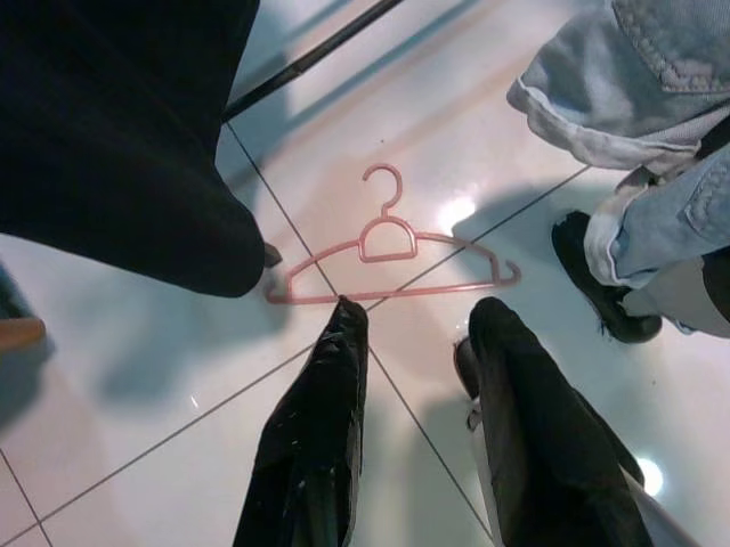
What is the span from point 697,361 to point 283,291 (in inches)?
22.28

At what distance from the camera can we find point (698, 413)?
58.6 centimetres

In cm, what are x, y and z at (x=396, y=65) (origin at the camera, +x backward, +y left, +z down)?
(-68.6, -4.4, -31.6)

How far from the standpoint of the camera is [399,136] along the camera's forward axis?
67.4 cm

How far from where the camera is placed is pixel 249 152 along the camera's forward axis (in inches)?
27.92

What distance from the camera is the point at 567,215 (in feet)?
2.038

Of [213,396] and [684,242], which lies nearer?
[684,242]

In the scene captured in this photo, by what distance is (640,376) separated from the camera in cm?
60.8

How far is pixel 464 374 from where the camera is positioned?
642 mm

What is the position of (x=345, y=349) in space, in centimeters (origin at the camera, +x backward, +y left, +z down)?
(-8.1, 0.4, 1.3)

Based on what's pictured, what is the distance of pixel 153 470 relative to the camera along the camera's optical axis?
644mm

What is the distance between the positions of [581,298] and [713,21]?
1.478ft

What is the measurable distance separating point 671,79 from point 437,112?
0.444 meters

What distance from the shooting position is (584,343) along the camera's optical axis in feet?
2.050

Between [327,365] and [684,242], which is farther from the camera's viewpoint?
[684,242]

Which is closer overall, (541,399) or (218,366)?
(541,399)

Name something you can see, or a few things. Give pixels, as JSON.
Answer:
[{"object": "pink hanger", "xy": [394, 256]}]
